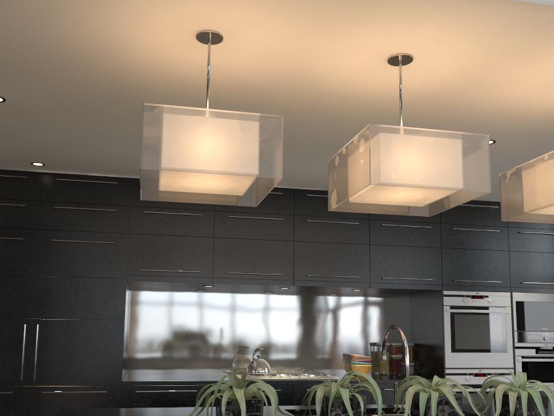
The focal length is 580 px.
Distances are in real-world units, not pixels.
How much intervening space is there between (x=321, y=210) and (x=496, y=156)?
1.60 meters

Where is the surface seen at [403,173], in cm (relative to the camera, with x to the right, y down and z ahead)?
(52, -14, 238)

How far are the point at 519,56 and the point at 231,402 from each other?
2.05 meters

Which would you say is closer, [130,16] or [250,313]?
[130,16]

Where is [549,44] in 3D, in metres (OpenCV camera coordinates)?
(1.21, -0.73, 2.66)

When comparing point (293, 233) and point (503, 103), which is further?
point (293, 233)

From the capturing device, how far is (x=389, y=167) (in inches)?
93.4

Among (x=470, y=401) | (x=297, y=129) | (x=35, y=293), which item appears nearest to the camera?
(x=470, y=401)

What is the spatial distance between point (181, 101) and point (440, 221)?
3112mm

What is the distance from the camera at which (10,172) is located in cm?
473

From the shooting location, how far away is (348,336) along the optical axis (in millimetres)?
5791

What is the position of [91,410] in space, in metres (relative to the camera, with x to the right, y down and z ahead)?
(-0.88, 0.96, 2.68)

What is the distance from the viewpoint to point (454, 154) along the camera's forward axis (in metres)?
2.45

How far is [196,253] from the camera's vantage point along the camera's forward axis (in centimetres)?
493

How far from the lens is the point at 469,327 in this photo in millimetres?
5355

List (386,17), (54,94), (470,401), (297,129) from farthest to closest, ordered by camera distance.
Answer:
(297,129), (54,94), (386,17), (470,401)

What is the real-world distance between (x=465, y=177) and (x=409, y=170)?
9.9 inches

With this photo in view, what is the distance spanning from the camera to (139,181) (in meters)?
4.94

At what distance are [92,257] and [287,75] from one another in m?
2.58

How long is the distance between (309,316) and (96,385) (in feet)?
7.14

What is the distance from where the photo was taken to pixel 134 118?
3.60 m

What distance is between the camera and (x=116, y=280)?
15.5 feet
